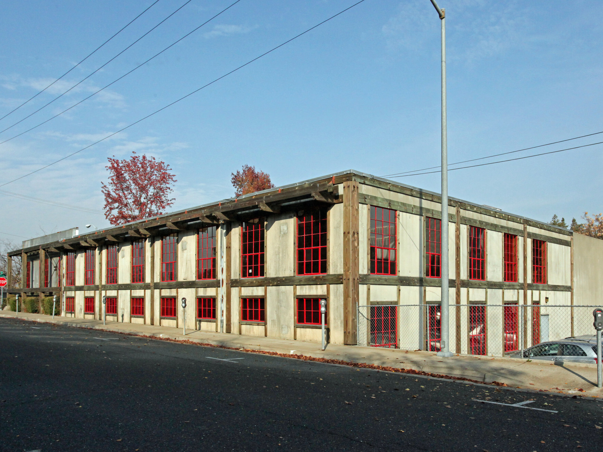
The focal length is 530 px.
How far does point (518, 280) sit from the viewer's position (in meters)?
28.7

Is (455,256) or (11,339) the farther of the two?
(455,256)

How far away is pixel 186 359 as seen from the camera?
14132 mm

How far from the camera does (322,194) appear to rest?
61.8 ft

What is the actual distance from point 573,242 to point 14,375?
33.2m

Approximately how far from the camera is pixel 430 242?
74.1 ft

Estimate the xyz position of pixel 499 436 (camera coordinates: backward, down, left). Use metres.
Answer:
(-6.36, 2.58, -2.42)

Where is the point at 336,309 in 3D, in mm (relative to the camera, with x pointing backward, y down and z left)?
(-18736, 2965, -1246)

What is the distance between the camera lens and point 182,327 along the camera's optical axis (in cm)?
2752

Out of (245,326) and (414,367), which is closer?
(414,367)

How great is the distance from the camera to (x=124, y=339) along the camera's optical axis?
21.3m

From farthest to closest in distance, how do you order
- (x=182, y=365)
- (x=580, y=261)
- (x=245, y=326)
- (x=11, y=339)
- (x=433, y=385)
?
(x=580, y=261) > (x=245, y=326) > (x=11, y=339) > (x=182, y=365) > (x=433, y=385)

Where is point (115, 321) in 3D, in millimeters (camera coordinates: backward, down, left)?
(-34260, 6125, 11962)

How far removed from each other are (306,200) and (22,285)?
39.9 meters

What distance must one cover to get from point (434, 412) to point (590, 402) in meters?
3.08

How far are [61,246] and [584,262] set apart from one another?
37.7m

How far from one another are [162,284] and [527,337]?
20170 millimetres

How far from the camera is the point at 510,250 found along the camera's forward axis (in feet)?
93.4

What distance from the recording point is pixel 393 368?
13.3 m

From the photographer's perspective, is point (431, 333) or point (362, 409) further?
point (431, 333)

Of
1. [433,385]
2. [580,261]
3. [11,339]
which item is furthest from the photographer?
[580,261]

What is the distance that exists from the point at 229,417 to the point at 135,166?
168 ft

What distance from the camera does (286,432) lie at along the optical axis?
644cm
